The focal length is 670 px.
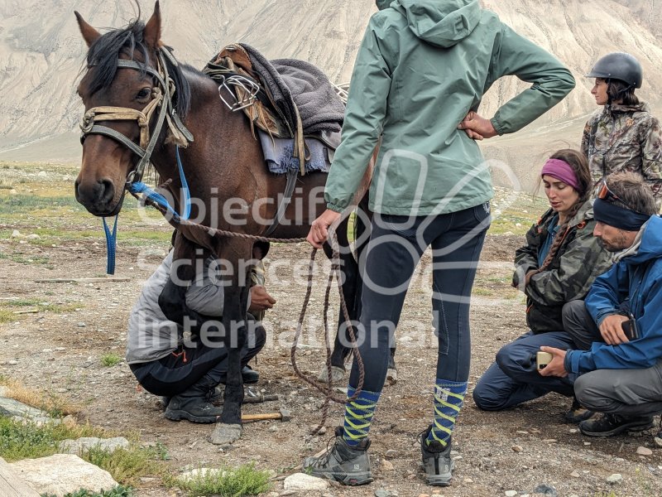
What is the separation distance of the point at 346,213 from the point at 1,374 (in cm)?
269

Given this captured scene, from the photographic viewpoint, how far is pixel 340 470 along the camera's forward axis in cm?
322

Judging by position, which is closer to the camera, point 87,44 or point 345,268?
point 87,44

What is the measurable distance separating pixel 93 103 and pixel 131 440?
1.84 meters

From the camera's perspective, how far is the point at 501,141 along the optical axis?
181ft

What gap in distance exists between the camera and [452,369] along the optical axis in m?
3.20

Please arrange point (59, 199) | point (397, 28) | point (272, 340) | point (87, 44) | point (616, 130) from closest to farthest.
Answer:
1. point (397, 28)
2. point (87, 44)
3. point (616, 130)
4. point (272, 340)
5. point (59, 199)

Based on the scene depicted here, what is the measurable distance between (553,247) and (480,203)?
3.98ft

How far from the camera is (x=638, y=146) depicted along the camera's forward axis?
16.5 ft

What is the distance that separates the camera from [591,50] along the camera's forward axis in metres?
71.1

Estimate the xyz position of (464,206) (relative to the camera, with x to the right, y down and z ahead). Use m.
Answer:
(0.59, -0.19, 3.00)

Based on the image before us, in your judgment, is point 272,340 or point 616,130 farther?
point 272,340

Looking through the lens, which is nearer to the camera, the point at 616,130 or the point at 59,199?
the point at 616,130

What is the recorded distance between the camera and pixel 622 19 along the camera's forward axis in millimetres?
76500

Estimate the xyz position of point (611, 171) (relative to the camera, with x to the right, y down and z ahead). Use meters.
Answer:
(2.15, -0.59, 5.17)

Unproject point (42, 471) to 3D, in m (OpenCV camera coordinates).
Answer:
(-1.21, 0.94, 2.84)

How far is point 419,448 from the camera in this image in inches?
145

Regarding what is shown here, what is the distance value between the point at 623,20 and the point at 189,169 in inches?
3305

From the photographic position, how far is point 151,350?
4.10m

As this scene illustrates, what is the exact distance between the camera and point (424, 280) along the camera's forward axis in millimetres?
9625

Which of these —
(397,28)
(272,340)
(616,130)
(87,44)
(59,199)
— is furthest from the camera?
(59,199)

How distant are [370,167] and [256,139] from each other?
784 mm

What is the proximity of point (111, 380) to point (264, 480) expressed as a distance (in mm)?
2138
